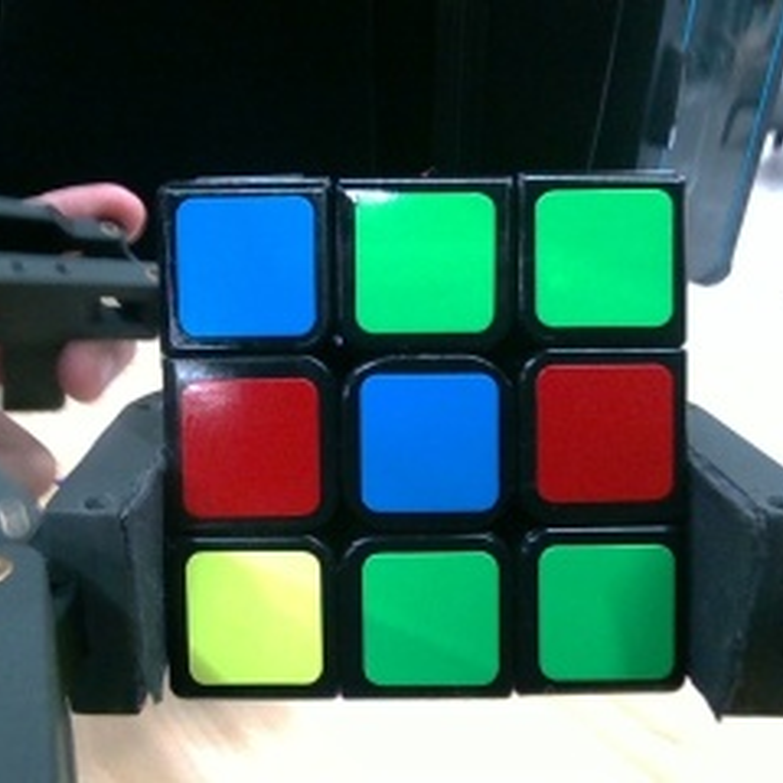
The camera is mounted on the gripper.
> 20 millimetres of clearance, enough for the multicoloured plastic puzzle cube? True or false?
false
